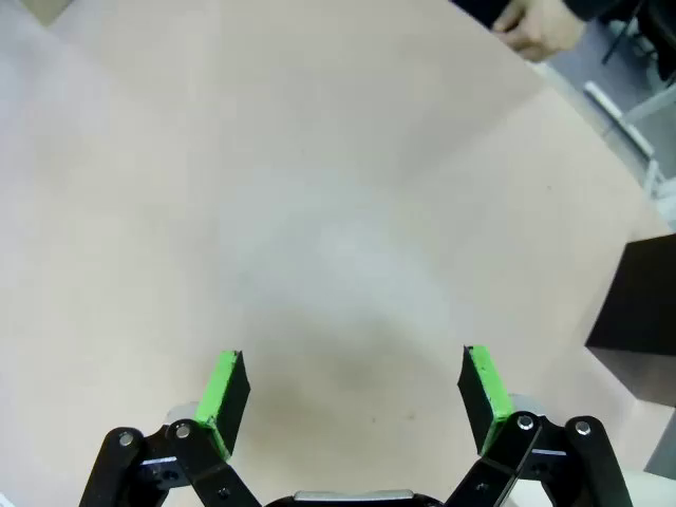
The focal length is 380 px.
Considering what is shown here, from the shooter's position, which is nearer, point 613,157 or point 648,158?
point 613,157

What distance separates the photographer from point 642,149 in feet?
4.237

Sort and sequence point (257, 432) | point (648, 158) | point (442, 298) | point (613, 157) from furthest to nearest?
point (648, 158), point (613, 157), point (442, 298), point (257, 432)

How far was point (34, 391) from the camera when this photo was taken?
21.2 centimetres

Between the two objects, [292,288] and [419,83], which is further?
[419,83]

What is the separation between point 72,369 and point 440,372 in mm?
262

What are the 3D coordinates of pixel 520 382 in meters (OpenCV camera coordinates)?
(0.139, 0.092, 0.263)

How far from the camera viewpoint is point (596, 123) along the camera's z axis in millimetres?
1287

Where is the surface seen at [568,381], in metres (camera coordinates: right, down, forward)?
(0.191, 0.099, 0.270)

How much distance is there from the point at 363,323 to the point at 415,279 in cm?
4.6

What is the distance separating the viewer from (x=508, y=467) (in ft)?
0.247

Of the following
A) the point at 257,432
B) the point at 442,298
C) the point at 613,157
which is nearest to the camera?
the point at 257,432

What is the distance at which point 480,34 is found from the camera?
28.9cm

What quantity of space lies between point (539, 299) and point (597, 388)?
11.0 cm

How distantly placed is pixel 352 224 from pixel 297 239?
1.49 inches

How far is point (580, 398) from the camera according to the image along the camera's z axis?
270 millimetres

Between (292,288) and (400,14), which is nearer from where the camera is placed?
(292,288)

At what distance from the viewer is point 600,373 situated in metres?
0.276

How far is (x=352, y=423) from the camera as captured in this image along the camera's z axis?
0.801 feet

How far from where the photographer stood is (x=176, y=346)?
0.765 feet

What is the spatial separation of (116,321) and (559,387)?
0.338 meters

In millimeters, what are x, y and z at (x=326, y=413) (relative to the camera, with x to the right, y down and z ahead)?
(-8, 100, 243)

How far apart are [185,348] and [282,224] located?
0.340ft
